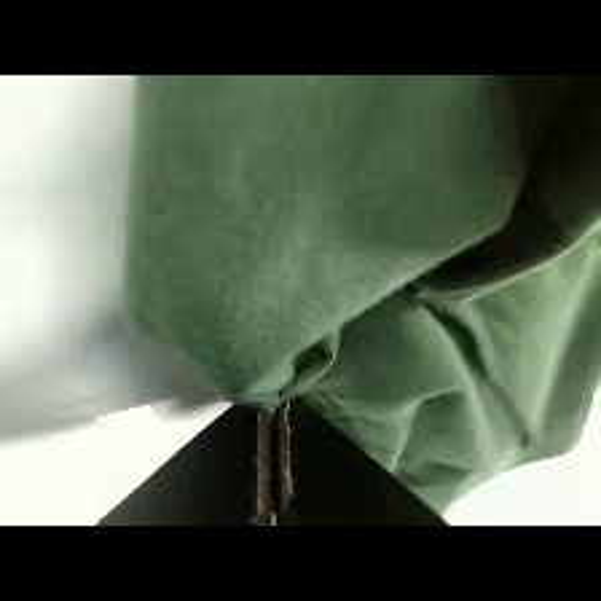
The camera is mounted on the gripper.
what is distance of the point at (60,253) to the camera
It's about 0.121 metres away.
For this image, determine the depth of the point at (148,205).
Looks like 0.128 metres.
Find the real distance, not the image one, between the point at (68,452) and the point at (81,264).
Best guess: 0.047 metres.
I'd like to know which is nearer the camera: the point at (57,226) or the point at (68,452).
Going with the point at (57,226).
